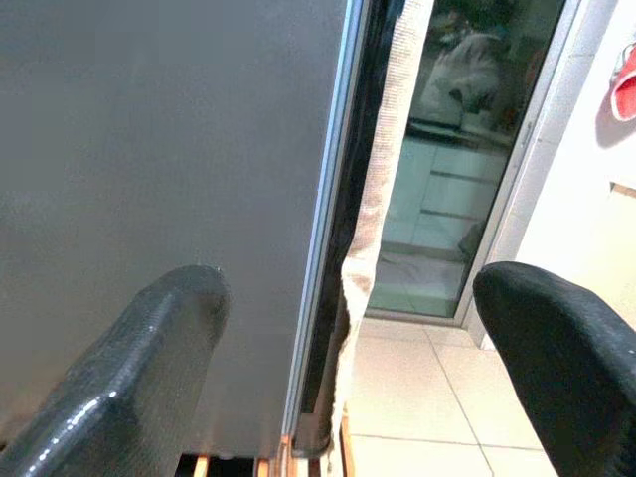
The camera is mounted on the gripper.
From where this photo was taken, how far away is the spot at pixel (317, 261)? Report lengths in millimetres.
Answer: It's roughly 197 mm from the lens.
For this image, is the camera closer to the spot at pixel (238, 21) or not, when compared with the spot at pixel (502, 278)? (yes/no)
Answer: no
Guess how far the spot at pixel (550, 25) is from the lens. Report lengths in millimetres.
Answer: Somewhere near 1133 mm.
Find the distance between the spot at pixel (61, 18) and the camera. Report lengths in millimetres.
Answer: Close to 144 mm.
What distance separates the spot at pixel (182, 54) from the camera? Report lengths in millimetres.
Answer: The depth is 154 mm.
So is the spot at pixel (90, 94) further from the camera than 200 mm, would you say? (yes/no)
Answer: no
